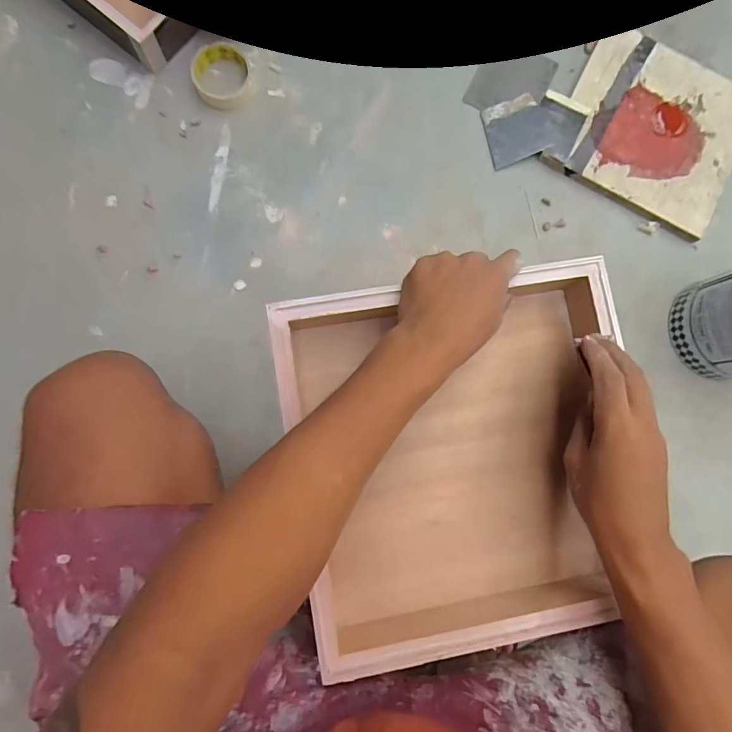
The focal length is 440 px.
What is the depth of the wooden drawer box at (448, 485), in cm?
40.5
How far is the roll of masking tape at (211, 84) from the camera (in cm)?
66.3
